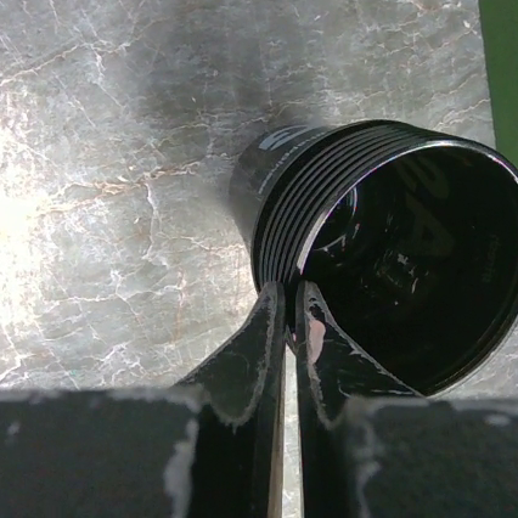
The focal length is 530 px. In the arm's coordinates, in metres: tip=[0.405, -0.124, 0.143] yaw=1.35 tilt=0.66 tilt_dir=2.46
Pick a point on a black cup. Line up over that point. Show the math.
Black cup: pixel (384, 208)
Spot straight below the gripper: (209, 193)
Offset right in the image ≈ 0.061 m
Offset up in the image ≈ 0.004 m
Image right, in the arm's axes = (cos(yaw), sin(yaw)) = (cos(1.35), sin(1.35)) = (0.219, 0.976)
Image up, in the arm's axes = (-sin(yaw), cos(yaw)) = (-0.976, 0.219)
Move = offset right × image right + offset up × image up = 0.061 × (0.219, 0.976) + 0.004 × (-0.976, 0.219) = (0.009, 0.060) m
Target = tip + move = (0.405, -0.124) + (0.009, 0.060) = (0.414, -0.064) m
Length of the move = √(0.009² + 0.060²) = 0.061 m
Lined up before the move (within 0.02 m)? 0.061 ≥ 0.02, so no
